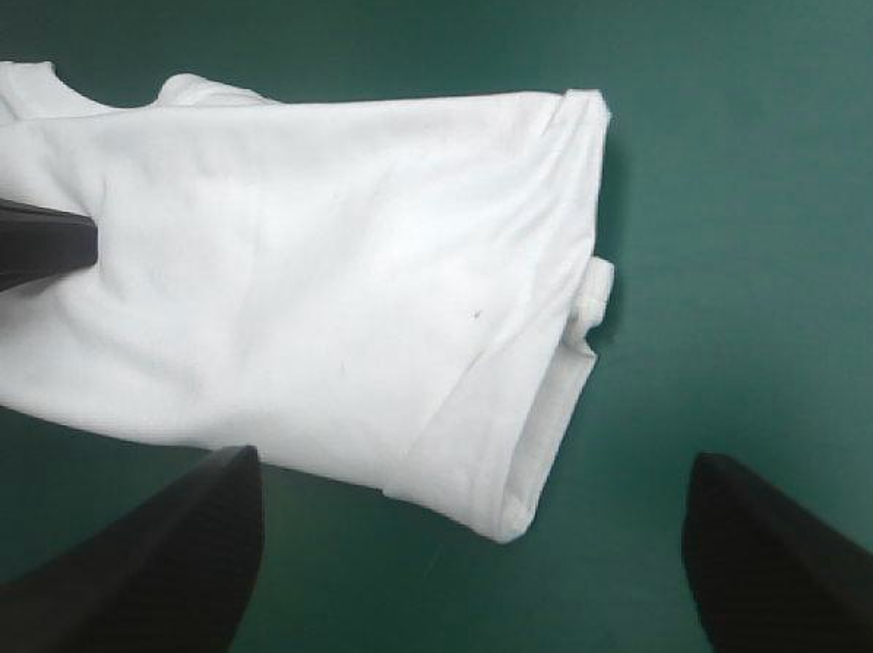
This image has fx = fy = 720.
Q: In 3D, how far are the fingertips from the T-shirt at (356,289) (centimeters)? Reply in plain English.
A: About 17.6 centimetres from the T-shirt at (356,289).
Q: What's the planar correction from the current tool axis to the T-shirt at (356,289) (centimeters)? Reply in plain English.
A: It's 4.6 centimetres to the left and 2.1 centimetres down in the gripper's frame.
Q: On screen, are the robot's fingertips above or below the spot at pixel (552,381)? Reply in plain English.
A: The robot's fingertips appear below the spot at pixel (552,381) in the shot.
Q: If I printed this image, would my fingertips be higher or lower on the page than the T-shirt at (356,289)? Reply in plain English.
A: The fingertips are lower in the image.
